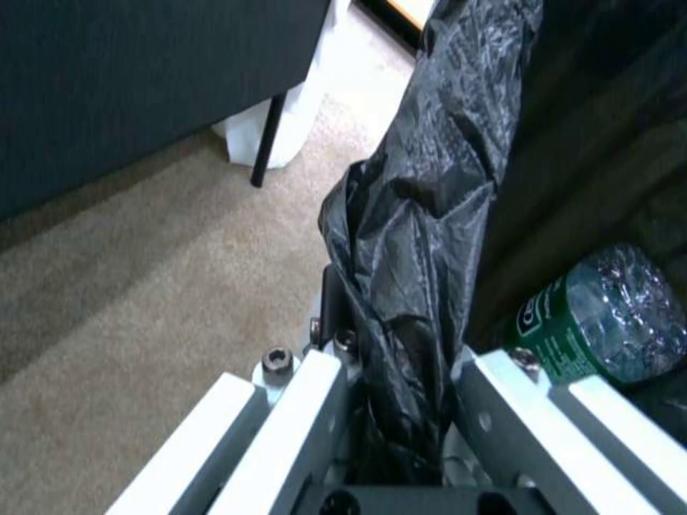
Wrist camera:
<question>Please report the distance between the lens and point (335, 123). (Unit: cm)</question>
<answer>106.9cm</answer>
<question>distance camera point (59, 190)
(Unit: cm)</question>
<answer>30.8cm</answer>
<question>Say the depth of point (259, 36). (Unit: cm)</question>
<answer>46.2cm</answer>
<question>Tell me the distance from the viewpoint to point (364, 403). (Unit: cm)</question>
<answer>10.1cm</answer>
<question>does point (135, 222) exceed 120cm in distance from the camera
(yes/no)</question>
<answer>no</answer>
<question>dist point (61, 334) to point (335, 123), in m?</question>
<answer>0.814m</answer>
